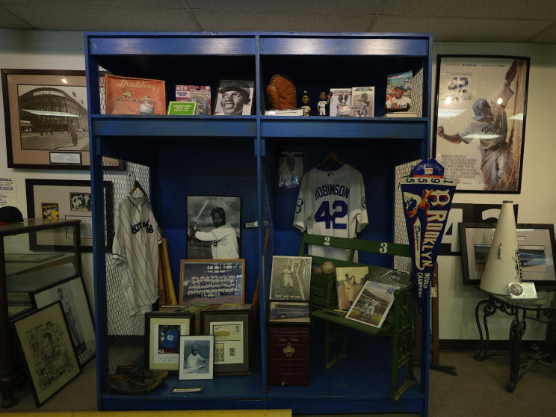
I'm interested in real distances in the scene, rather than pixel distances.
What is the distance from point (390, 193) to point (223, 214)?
148 cm

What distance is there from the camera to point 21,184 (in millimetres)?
2881

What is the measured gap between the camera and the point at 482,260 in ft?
8.42

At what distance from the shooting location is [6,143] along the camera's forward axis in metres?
2.85

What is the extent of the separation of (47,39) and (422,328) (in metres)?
3.73

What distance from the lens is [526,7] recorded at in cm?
204

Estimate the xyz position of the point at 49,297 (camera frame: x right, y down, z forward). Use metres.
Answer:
(-1.73, 0.68, 2.47)

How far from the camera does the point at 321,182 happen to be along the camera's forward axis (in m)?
2.60

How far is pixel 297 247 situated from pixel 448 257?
1.39 meters

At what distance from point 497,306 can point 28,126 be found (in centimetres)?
443

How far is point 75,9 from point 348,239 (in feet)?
8.66

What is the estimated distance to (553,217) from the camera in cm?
259

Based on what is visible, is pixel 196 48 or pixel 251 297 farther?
pixel 251 297

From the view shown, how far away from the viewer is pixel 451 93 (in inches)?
102

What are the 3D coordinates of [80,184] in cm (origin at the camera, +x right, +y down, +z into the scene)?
(-172, -21, 285)

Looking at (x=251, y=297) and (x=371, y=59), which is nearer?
(x=371, y=59)

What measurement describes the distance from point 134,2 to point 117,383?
2.56 meters

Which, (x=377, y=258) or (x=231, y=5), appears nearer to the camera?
(x=231, y=5)

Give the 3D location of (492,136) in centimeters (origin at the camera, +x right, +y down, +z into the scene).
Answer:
(189, -64, 257)

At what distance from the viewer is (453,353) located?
2.67 m

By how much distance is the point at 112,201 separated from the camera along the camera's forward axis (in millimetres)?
2766
